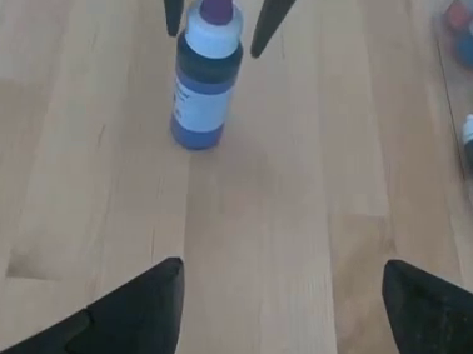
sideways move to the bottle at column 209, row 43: left 2.8 centimeters
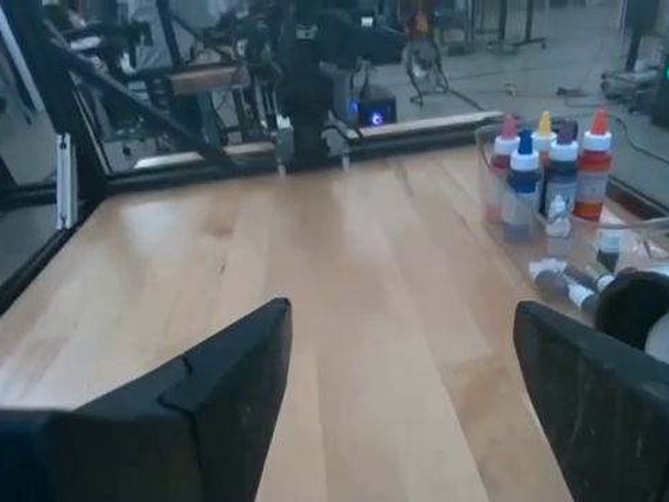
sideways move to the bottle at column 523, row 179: right 15.4 centimeters
